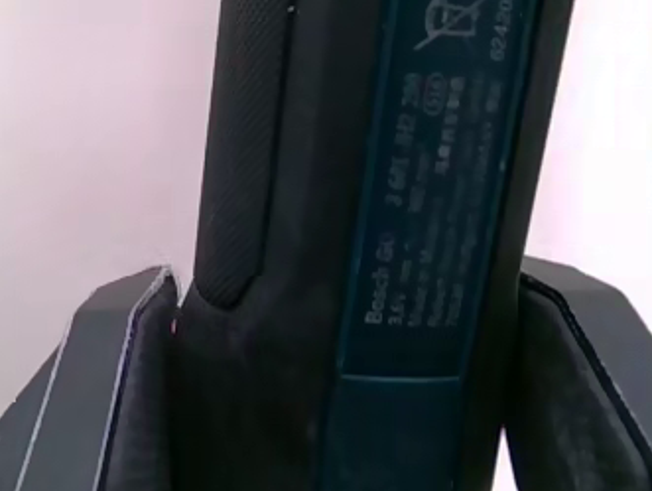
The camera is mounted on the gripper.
> Range to the point at [554, 314]? Measure in inches. Leave out the unit.
3.0
> What depth would a depth sensor at the camera report for the point at [471, 271]? Measure in inches. Leave out the unit.
2.8
> Tell me how far into the scene the point at [231, 456] sits, measured from the camera. Measure in inches. Leave out the unit.
3.0
> From where this photo was taken, how far away is the point at [260, 253]? Measure in inches. Leave out the unit.
2.8
> depth from camera for the point at [463, 70]
Measure in inches. Leave out the unit.
2.6
> How far are the point at [260, 253] and the point at [554, 314] from each other? Measure in inches. Leave out the unit.
1.1
> Tell me how far into the scene the point at [597, 490] sits, measured from the camera. Measure in inches. Leave out the unit.
2.7
> Give the depth of the point at [355, 280] relative to the camera. Measure in inches. Leave out the unit.
2.7
